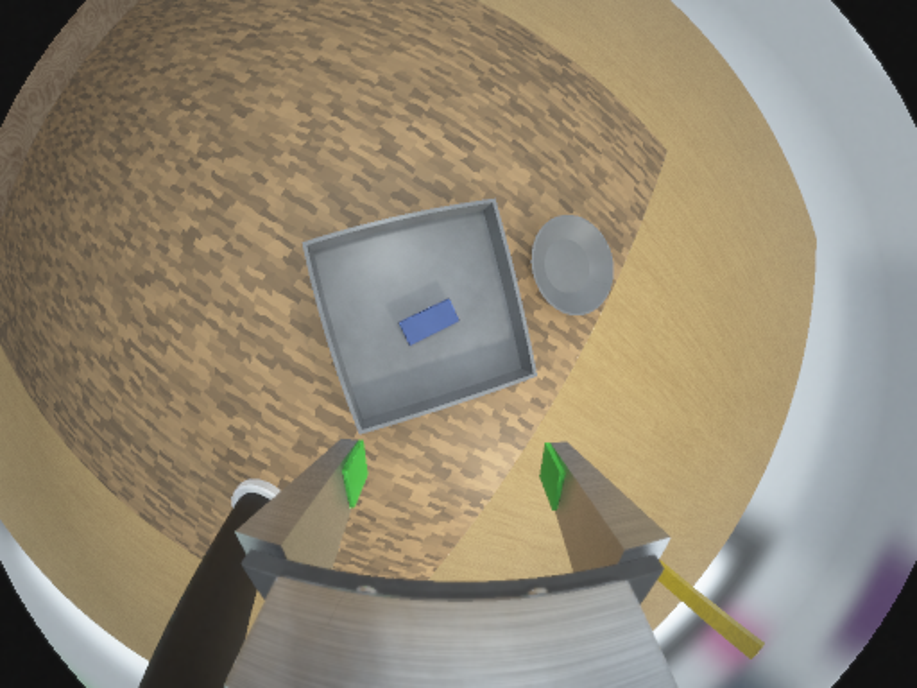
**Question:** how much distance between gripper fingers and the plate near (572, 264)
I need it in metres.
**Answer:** 0.384

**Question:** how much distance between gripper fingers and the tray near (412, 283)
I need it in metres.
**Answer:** 0.288

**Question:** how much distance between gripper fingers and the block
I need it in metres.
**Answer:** 0.262

